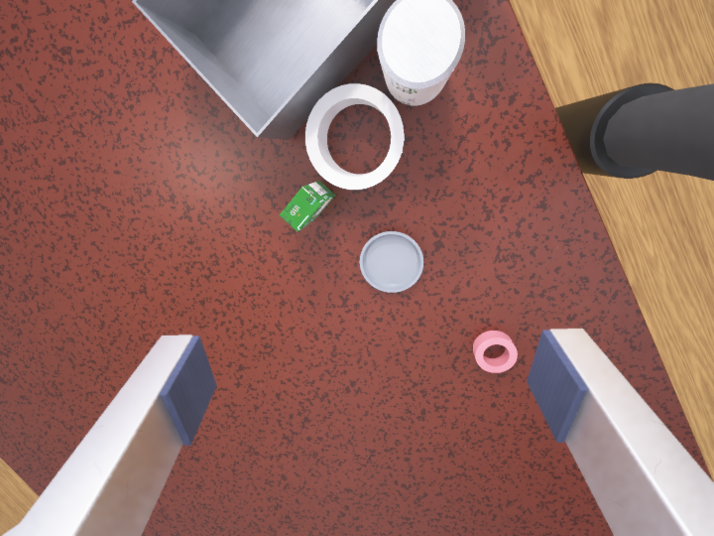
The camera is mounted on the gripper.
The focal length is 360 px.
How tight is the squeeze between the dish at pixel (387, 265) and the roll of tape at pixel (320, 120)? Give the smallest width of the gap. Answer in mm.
58 millimetres.

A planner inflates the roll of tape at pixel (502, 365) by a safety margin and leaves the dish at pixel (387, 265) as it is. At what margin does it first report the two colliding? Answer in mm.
114 millimetres.

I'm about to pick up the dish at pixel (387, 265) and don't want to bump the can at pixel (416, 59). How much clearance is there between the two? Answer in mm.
139 millimetres.

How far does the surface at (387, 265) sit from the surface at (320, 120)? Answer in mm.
186 millimetres.

